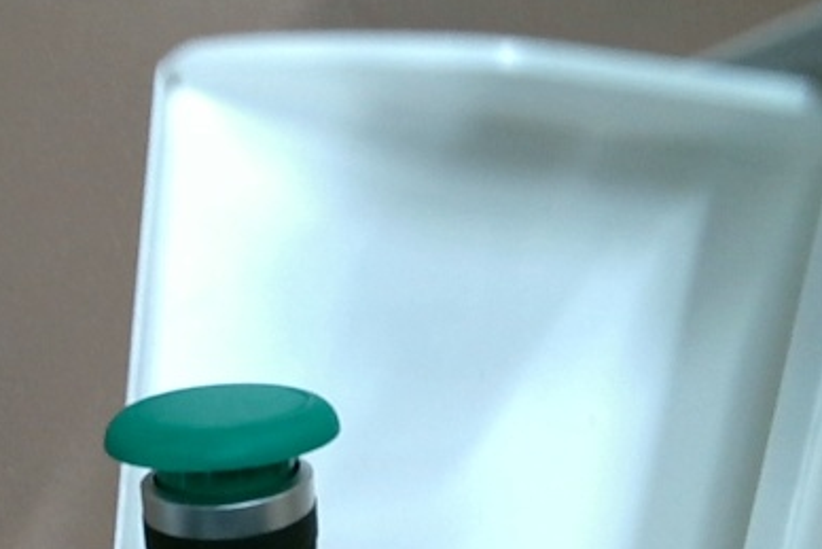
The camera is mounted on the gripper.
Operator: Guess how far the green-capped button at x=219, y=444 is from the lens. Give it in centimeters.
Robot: 13.8 cm
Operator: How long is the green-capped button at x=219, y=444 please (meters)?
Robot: 0.040 m
